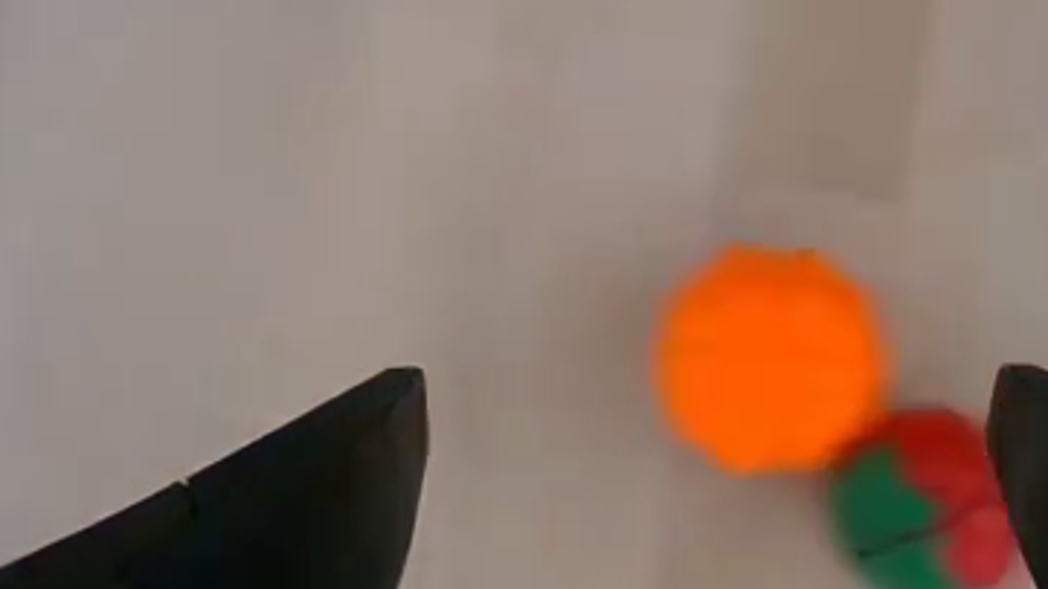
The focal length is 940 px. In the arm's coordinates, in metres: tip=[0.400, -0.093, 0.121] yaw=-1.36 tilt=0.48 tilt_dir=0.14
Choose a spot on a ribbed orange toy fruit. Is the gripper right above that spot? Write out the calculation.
Ribbed orange toy fruit: pixel (773, 352)
Going straight down, the gripper lands at: (625, 386)
Error right in the image ~ 0.028 m
Error up in the image ~ 0.007 m
Image right, in the arm's axes = (cos(yaw), sin(yaw)) = (cos(-1.36), sin(-1.36)) = (0.209, -0.978)
Image up, in the arm's axes = (-sin(yaw), cos(yaw)) = (0.978, 0.209)
Move = error right * image right + error up * image up = 0.028 * (0.209, -0.978) + 0.007 * (0.978, 0.209) = (0.013, -0.026) m
Target = tip + move = (0.400, -0.093) + (0.013, -0.026) = (0.413, -0.119) m
Length of the move = sqrt(0.013**2 + (-0.026)**2) = 0.029 m
Lined up (within 0.02 m)? 0.029 >= 0.02, so no
